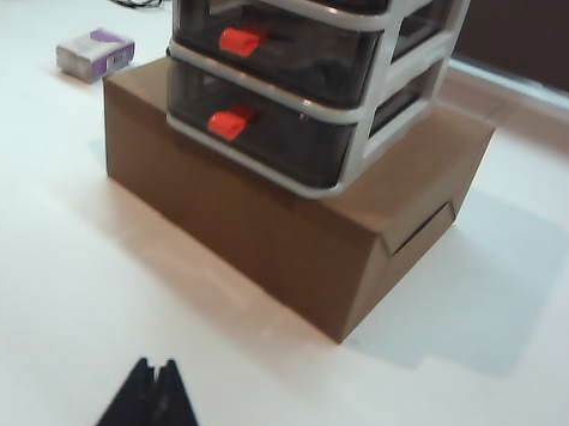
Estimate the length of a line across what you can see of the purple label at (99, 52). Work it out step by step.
True size ≈ 8.7 cm
Opposite edges: (60, 69), (132, 40)
Size in pixels = sqrt((132 - 60)^2 + (69 - 40)^2) = 78 px
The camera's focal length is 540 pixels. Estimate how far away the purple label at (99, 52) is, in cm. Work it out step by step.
Depth = focal length * true size / size in pixels = 540 * 8.7 / 78 = 60.2 cm
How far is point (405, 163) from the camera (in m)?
0.344
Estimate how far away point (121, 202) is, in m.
0.433
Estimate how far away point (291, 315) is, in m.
0.355
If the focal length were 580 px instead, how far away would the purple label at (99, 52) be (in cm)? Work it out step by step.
Depth = focal length * true size / size in pixels = 580 * 8.7 / 78 = 64.7 cm
